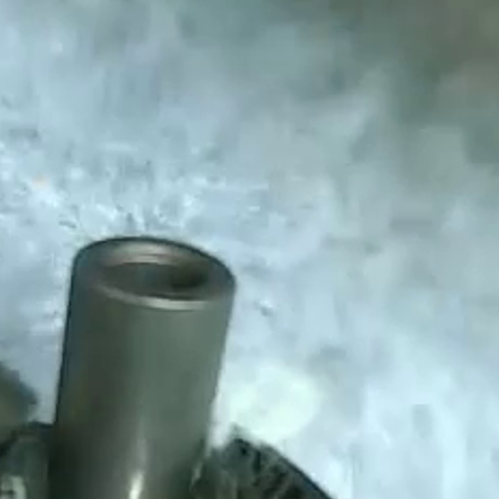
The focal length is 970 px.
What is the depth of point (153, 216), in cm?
14.1
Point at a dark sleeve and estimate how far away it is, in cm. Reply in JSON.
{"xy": [138, 383], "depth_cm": 10.4}
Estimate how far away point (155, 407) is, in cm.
10.6
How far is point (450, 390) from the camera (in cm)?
15.3
